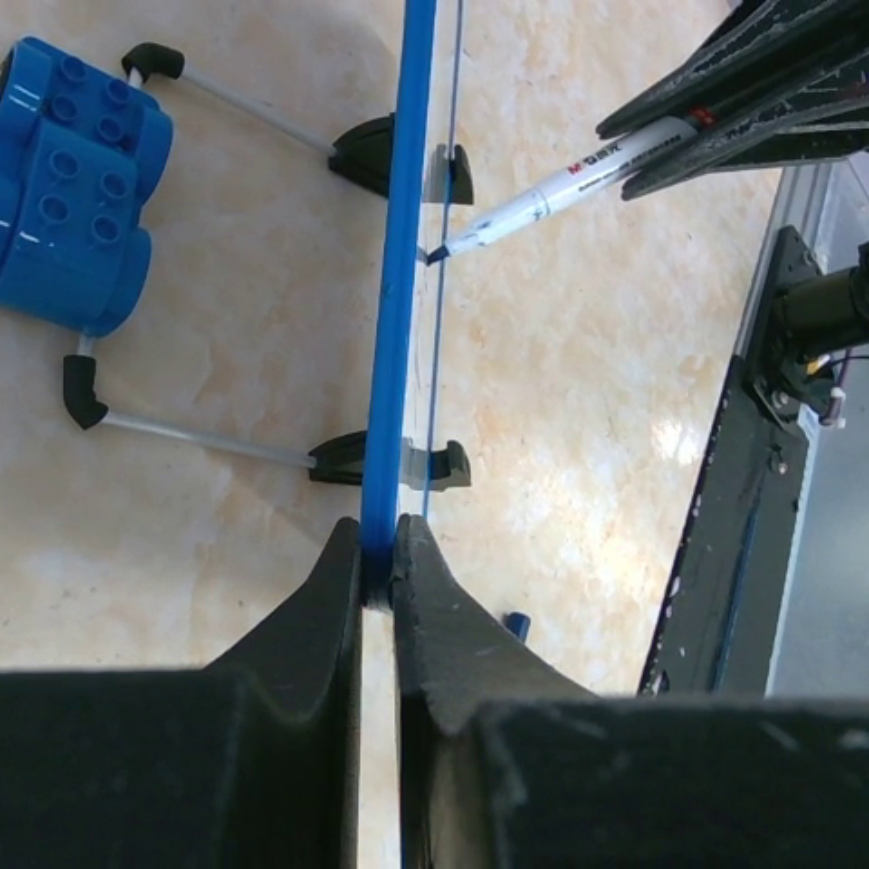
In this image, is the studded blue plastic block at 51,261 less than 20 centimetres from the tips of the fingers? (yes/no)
yes
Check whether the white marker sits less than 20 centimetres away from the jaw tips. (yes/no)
yes
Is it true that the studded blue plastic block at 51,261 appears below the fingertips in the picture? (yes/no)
no
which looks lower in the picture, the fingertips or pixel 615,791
pixel 615,791
